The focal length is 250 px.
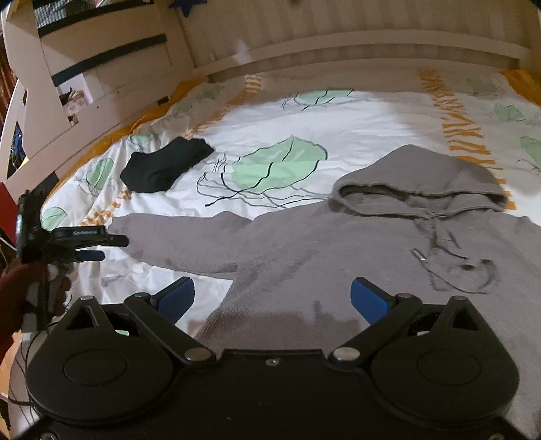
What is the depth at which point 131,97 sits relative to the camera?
960 millimetres

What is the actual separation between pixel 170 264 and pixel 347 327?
269 millimetres

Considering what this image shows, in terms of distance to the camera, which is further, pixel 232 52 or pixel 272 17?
pixel 232 52

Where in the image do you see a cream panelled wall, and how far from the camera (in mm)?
[338,20], 822 mm

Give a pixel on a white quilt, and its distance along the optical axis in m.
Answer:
(338, 125), 0.598 m

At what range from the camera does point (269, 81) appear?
3.503 feet

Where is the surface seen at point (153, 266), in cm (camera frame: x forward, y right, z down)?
(37.1, -19.3, 6.6)

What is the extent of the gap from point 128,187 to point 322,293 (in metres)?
0.640

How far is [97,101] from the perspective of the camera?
0.817 meters

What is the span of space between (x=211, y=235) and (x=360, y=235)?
0.222m

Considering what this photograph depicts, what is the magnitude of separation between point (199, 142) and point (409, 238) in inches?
22.66

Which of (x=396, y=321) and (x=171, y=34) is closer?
(x=396, y=321)

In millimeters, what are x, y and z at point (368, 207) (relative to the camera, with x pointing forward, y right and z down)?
(323, 129, -23)

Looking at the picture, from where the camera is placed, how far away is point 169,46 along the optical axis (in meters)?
1.053

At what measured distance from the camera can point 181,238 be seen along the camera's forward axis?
402 millimetres

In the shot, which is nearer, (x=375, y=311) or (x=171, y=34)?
(x=375, y=311)

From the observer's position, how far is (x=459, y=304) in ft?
0.236

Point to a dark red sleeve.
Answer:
(15,288)

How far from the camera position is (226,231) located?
0.383m

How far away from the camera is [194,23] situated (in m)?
1.031

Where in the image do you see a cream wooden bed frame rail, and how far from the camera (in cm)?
(372, 54), 87.0 cm
